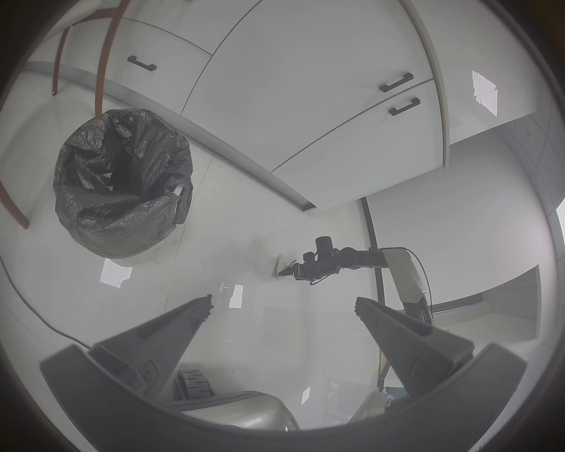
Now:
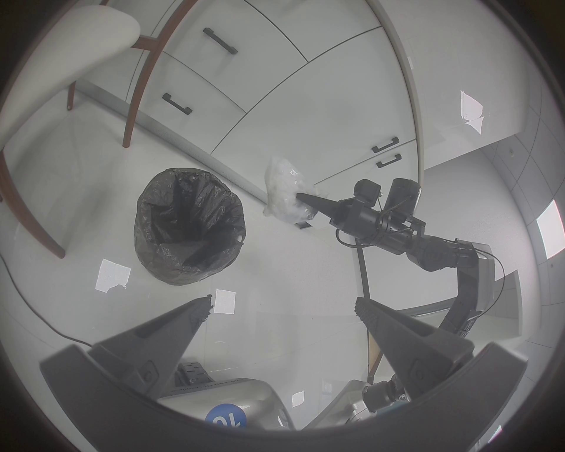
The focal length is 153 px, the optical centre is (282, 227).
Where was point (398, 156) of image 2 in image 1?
[415, 101]
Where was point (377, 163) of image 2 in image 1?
[390, 110]
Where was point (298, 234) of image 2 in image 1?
[301, 217]
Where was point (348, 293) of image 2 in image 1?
[360, 286]
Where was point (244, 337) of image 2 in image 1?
[218, 338]
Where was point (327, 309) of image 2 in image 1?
[335, 306]
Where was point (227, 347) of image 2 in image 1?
[192, 349]
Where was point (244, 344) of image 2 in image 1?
[217, 347]
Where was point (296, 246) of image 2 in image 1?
[296, 229]
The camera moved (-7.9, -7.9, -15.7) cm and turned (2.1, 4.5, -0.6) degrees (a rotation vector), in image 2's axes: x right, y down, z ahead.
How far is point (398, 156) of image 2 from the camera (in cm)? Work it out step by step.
In image 1: (415, 101)
Lens distortion: too large to triangulate
Estimated depth: about 45.7 cm
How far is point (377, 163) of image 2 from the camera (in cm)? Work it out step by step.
In image 1: (390, 110)
Lens distortion: too large to triangulate
Estimated depth: about 51.0 cm
